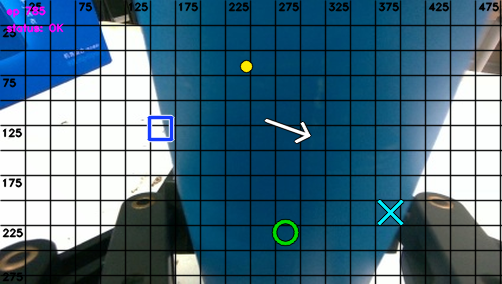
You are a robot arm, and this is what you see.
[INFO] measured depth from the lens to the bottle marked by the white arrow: 1.6 inches
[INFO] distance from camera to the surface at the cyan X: 2.3 inches
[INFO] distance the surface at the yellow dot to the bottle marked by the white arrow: 0.6 inches
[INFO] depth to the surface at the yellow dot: 1.4 inches
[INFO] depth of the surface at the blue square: 9.2 inches
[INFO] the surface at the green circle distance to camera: 2.2 inches
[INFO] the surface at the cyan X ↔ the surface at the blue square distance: 8.4 inches
